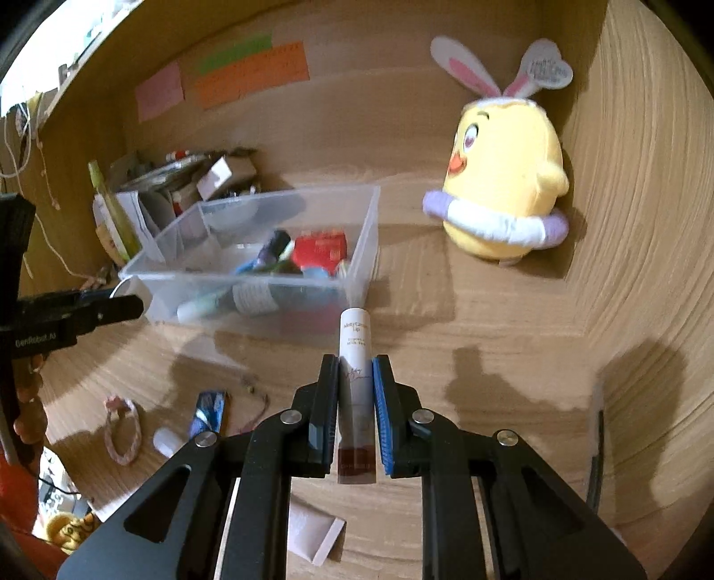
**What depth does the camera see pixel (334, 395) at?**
9 cm.

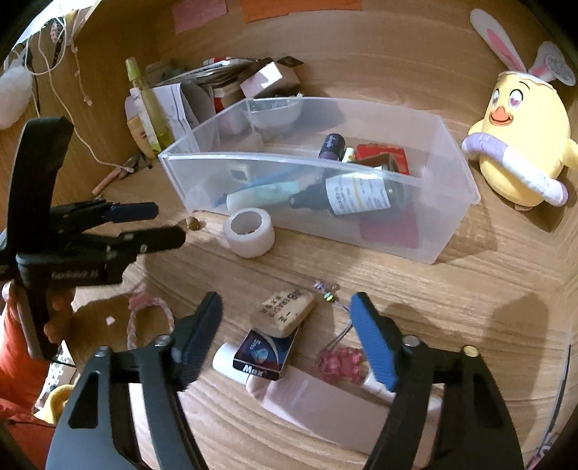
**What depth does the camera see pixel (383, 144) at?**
23 cm.

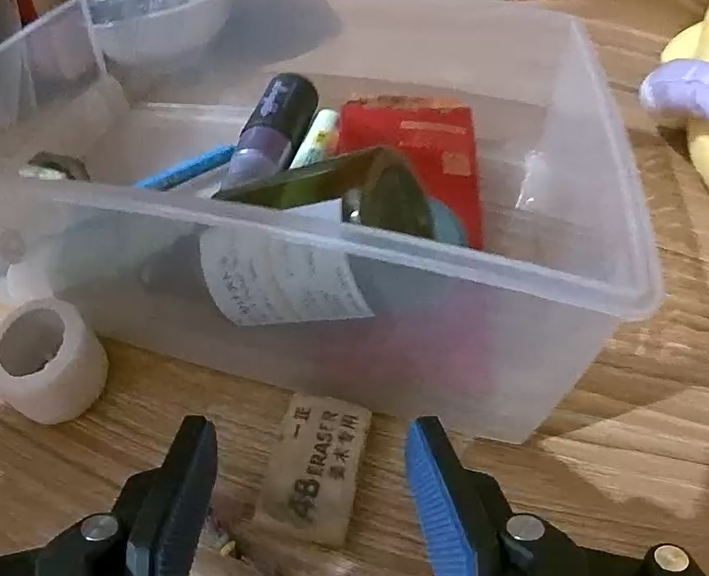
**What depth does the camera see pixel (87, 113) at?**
25 cm.

